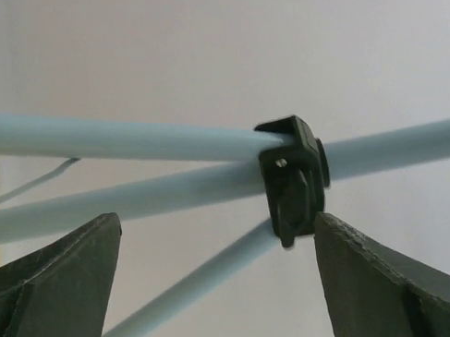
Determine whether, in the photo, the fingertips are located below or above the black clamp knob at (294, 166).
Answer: below
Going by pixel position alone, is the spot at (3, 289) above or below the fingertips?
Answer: below
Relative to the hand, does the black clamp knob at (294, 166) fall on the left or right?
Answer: right
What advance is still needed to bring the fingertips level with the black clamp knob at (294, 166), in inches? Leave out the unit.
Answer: 1.4
